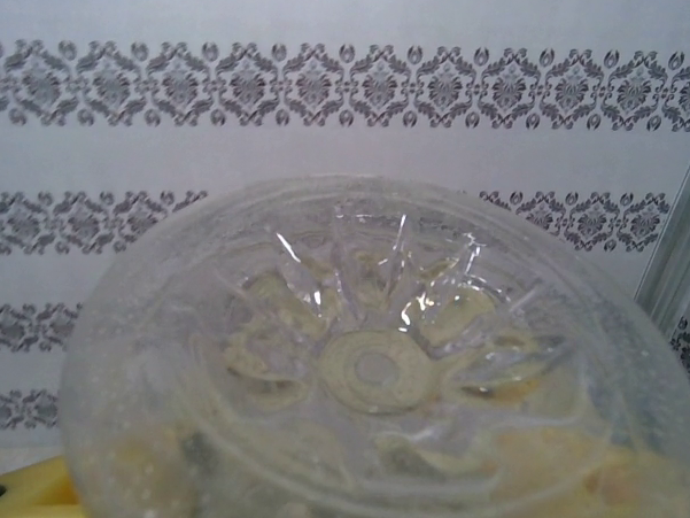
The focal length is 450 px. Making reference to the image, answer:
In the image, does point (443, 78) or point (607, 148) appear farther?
point (607, 148)

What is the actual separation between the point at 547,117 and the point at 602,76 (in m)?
0.057

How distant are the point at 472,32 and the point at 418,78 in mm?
58

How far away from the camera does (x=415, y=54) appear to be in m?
0.400

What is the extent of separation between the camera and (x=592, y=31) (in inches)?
15.53

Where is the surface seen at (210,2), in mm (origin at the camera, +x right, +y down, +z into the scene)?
(-111, -211, 373)

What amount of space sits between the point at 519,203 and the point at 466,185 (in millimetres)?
63

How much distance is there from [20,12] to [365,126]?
0.302 metres

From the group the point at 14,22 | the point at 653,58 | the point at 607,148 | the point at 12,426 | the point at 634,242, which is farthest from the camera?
the point at 12,426

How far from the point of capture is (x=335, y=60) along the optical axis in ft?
1.309

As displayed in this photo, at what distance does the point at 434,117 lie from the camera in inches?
16.83

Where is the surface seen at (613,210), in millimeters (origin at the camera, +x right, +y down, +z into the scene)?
(289, -52, 482)

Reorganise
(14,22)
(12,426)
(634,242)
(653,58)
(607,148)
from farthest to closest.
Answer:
(12,426), (634,242), (607,148), (653,58), (14,22)

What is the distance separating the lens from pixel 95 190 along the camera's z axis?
0.447 meters

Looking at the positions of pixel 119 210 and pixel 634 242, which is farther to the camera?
pixel 634 242

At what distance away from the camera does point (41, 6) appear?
14.56 inches

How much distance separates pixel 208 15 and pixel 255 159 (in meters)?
0.126

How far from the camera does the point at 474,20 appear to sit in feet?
1.272

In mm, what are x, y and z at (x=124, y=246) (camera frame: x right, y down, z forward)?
(-234, -13, 478)

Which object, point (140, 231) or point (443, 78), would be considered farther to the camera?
point (140, 231)

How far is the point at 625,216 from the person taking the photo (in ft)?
1.593

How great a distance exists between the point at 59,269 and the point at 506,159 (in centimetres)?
48.6

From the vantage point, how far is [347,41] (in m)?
0.392
